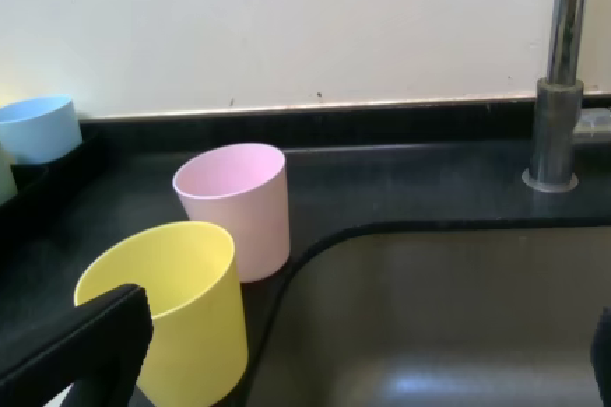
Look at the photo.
Since the pink cup @ column 238, row 176 won't move, the tap must go to the left in the image to meet it.
Since the tap won't move, the yellow cup @ column 172, row 259 must go to the right in the image to meet it.
Sliding the tap over to the yellow cup @ column 172, row 259 would move it in the image in this vertical direction: down.
the on-screen vertical direction for getting the yellow cup @ column 172, row 259 to the pink cup @ column 238, row 176 is up
